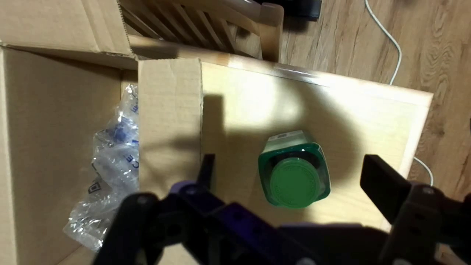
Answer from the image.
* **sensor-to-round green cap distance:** 31 centimetres
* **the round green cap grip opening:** 6 centimetres
